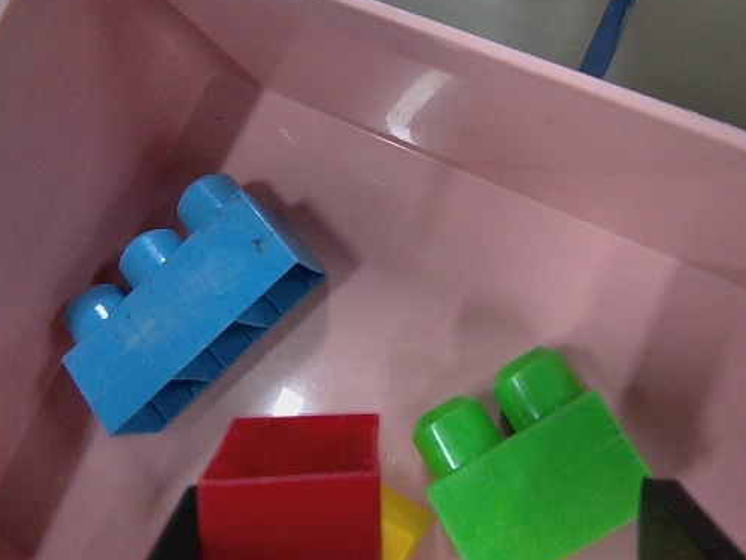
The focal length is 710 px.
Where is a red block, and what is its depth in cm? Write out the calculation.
Location: (290, 484)
Endpoints: (199, 515), (379, 511)
Apparent size = sqrt((379 - 199)**2 + (515 - 511)**2) = 180 px
True size ~ 3.3 cm
Distance = focal length * true size / apparent size = 710 * 3.3 / 180 = 13.0 cm
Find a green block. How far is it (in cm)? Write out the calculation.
Location: (526, 500)
Endpoints: (439, 518), (612, 417)
Apparent size = sqrt((612 - 439)**2 + (518 - 417)**2) = 200 px
True size ~ 6.2 cm
Distance = focal length * true size / apparent size = 710 * 6.2 / 200 = 22.0 cm
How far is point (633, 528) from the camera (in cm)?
23.8
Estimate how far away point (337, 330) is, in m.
0.275
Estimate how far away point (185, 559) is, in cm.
11.9
